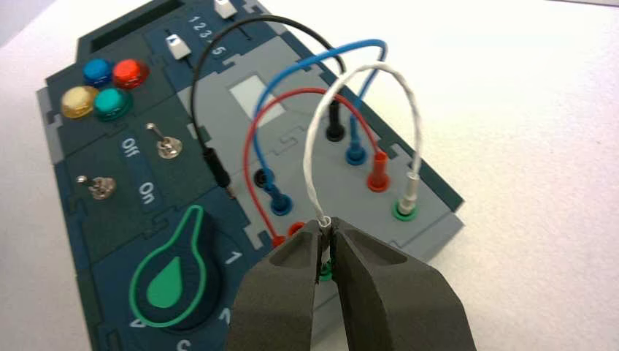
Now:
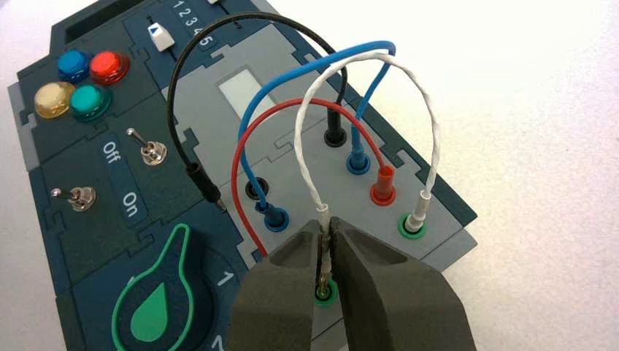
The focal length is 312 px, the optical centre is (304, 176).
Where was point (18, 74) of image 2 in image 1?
[47, 80]
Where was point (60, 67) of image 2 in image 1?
[85, 73]
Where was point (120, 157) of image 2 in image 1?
[139, 151]
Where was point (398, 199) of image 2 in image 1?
[392, 187]
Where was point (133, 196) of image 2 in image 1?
[149, 185]
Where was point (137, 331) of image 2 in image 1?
[153, 299]
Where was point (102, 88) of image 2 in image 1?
[123, 92]
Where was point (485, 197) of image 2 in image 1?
[476, 195]
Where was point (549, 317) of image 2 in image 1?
[538, 306]
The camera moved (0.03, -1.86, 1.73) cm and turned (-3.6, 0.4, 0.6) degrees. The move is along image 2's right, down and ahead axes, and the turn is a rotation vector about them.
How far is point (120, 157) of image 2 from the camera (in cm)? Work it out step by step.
In image 1: (139, 151)
Lens distortion: small
Corrected for the turn = (139, 151) rotated by (3.6, -0.4, -0.6) degrees = (135, 133)
Disparity in y = 133 - 157 = -24 px
Pixels from centre = 133 - 176 = -43 px
Depth = (focal length · move down - pixels from centre · move ahead) / disparity = (312 · (-1.86) - (-43) · 1.73) / (-24) = (-580.32 - (-74.39)) / (-24) = -505.93 / (-24) = 21.1 cm
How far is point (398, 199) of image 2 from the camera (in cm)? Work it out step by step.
In image 1: (392, 187)
Lens distortion: small
Corrected for the turn = (392, 187) rotated by (3.6, -0.4, -0.6) degrees = (390, 166)
Disparity in y = 166 - 199 = -33 px
Pixels from centre = 166 - 176 = -10 px
Depth = (focal length · move down - pixels from centre · move ahead) / disparity = (312 · (-1.86) - (-10) · 1.73) / (-33) = (-580.32 - (-17.3)) / (-33) = -563.02 / (-33) = 17.1 cm
